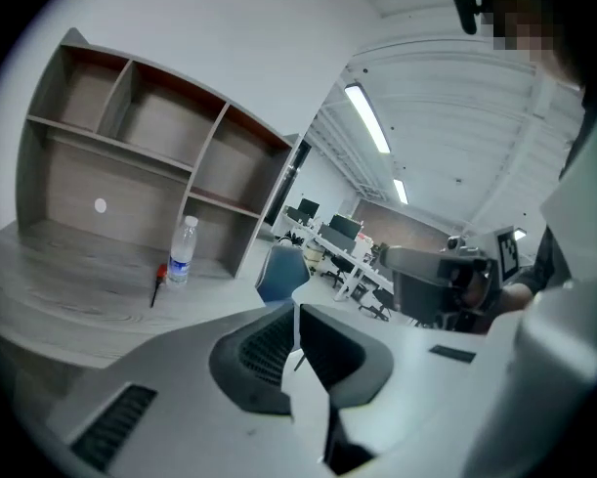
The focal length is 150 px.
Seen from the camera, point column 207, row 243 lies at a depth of 0.55 meters.
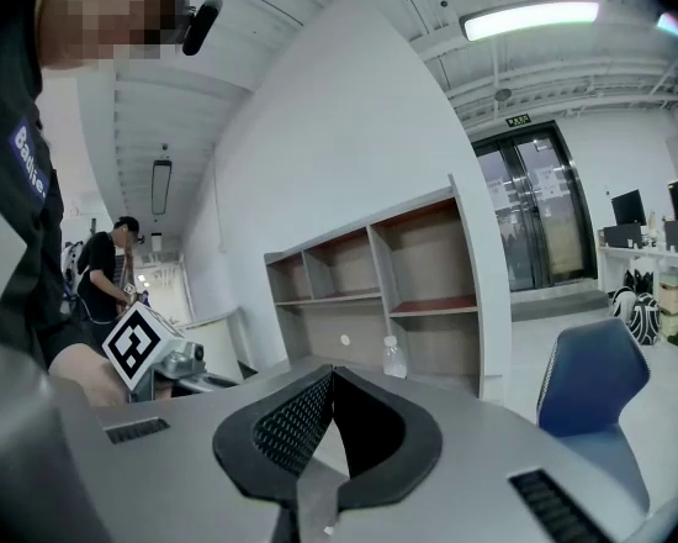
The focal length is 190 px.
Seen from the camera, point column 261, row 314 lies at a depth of 1.24 meters.
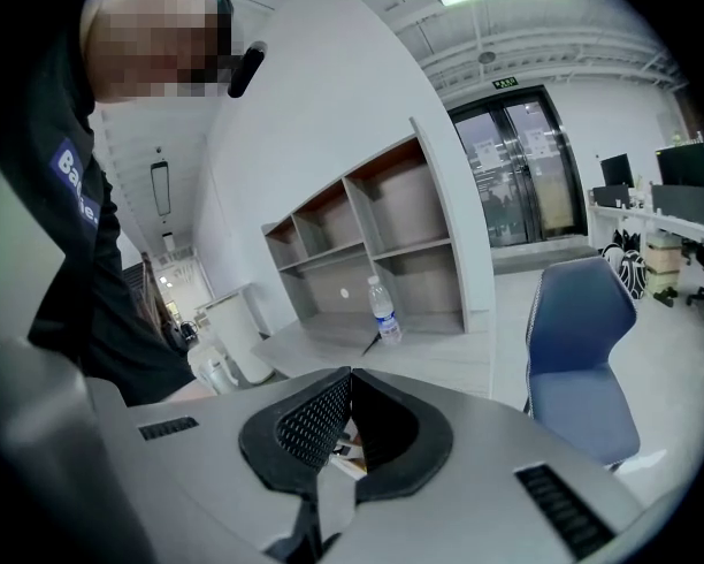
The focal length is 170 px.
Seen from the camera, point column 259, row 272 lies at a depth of 1.34 meters.
